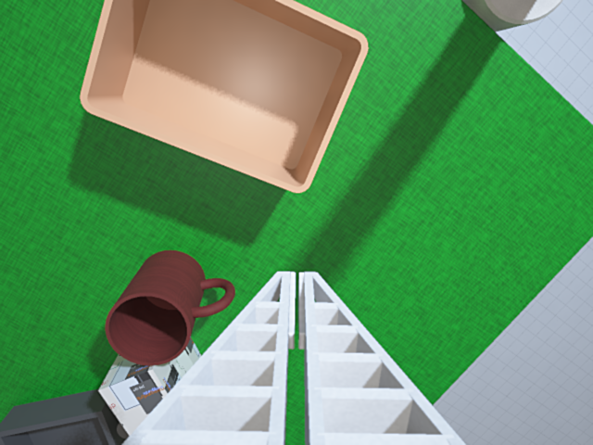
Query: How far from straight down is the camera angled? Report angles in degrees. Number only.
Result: 18
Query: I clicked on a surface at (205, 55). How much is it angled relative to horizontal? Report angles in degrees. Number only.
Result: 0
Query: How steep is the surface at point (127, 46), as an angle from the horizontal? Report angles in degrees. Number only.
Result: 90
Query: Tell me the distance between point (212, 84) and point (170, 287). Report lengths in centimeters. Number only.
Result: 19
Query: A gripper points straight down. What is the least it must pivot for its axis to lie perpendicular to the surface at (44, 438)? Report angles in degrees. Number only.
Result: 0
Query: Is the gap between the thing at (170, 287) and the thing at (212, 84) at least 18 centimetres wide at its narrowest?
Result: No.
